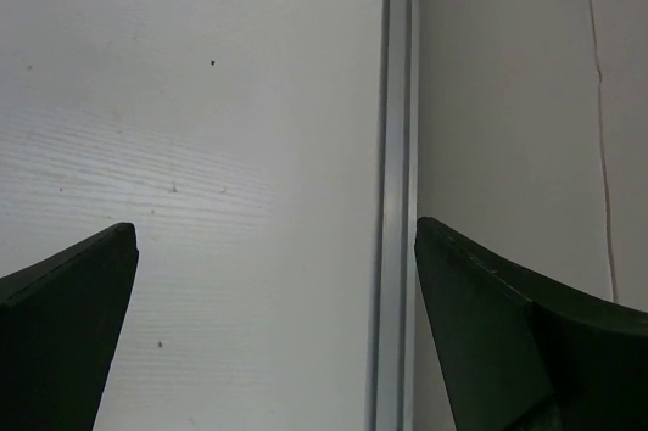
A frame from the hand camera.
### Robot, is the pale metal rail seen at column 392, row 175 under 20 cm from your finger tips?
no

